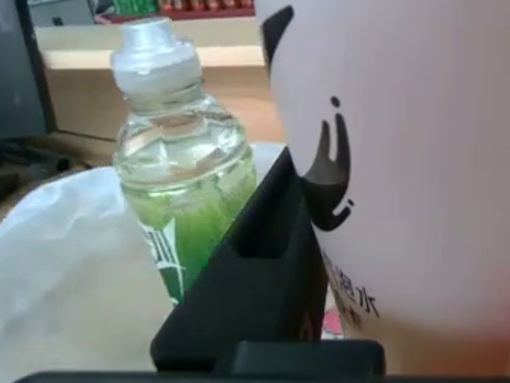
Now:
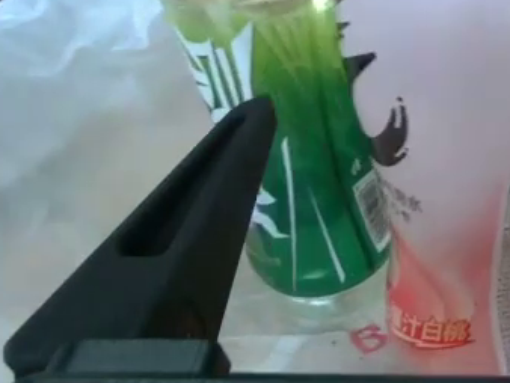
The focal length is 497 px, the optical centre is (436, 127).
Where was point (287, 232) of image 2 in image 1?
hidden
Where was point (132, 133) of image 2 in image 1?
[111, 267]
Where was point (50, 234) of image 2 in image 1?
[49, 344]
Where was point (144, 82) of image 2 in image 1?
[120, 233]
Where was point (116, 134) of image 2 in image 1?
[100, 269]
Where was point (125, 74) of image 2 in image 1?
[108, 229]
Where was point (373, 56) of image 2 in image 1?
moved
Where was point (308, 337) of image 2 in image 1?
out of view
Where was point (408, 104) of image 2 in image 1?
moved
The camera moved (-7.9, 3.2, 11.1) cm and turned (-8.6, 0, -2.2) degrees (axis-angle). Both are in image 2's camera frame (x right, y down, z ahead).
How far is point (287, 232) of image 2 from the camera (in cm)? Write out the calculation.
Same point in image 1: hidden, so can't triangulate
Depth ≈ 18.9 cm
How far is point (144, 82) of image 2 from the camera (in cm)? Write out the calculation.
Same point in image 1: (120, 233)
Lens distortion: small
With the camera's turn undone = (120, 233) rotated by (8.6, 0, 2.2) degrees = (123, 145)
Shift in y = 145 − 82 = 63 px
Pixels from centre = 145 − 127 = 18 px
Depth = (focal length × move down − pixels from centre × move ahead) ÷ shift = (497 × 3.2 − 18 × 11.1) ÷ 63 = (1590.4 − 199.8) ÷ 63 = 1390.6 ÷ 63 = 22.1 cm
